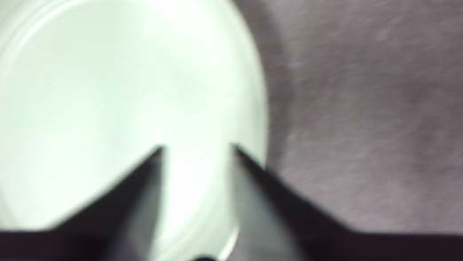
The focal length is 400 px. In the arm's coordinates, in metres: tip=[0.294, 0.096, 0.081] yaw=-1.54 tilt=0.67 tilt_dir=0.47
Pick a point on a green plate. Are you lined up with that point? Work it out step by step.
Green plate: at (95, 79)
Spot straight below the gripper: (244, 159)
Offset right in the picture ≈ -0.089 m
Offset up in the picture ≈ 0.047 m
Picture right, in the arm's axes = (cos(yaw), sin(yaw)) = (cos(-1.54), sin(-1.54)) = (0.031, -1.000)
Picture up, in the arm's axes = (-sin(yaw), cos(yaw)) = (1.000, 0.031)
Move = offset right · picture right + offset up · picture up = -0.089 · (0.031, -1.000) + 0.047 · (1.000, 0.031) = (0.044, 0.090) m
New position = tip + move = (0.294, 0.096) + (0.044, 0.090) = (0.338, 0.186) m
Distance to move = √(0.044² + 0.090²) = 0.100 m
Lined up (within 0.02 m)? 0.100 ≥ 0.02, so no
